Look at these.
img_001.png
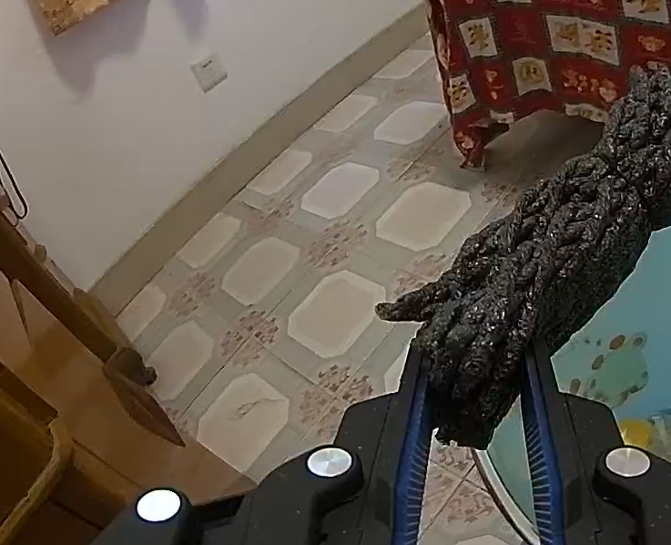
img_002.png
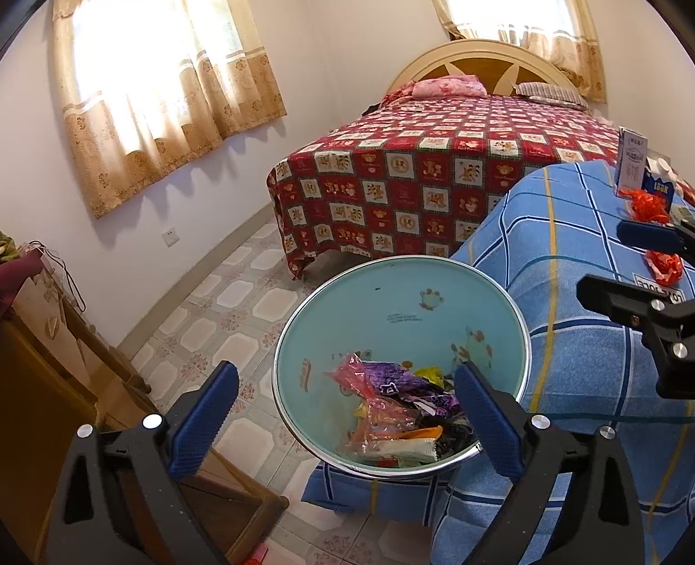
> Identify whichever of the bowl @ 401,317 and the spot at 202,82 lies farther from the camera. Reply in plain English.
I think the spot at 202,82.
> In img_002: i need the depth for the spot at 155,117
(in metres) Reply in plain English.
About 0.99m from the camera.
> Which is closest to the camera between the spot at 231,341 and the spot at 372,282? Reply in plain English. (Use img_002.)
Should be the spot at 372,282.
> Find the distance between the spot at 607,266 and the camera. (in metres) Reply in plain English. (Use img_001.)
Roughly 0.12m.
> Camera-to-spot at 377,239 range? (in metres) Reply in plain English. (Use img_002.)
0.97m from the camera.
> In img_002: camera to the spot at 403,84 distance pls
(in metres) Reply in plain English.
2.07m.
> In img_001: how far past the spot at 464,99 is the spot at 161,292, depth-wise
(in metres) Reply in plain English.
About 0.44m further away.
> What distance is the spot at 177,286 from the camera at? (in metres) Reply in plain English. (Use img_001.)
Somewhere near 1.51m.
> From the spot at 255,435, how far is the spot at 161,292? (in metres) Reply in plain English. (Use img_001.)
Approximately 0.63m.
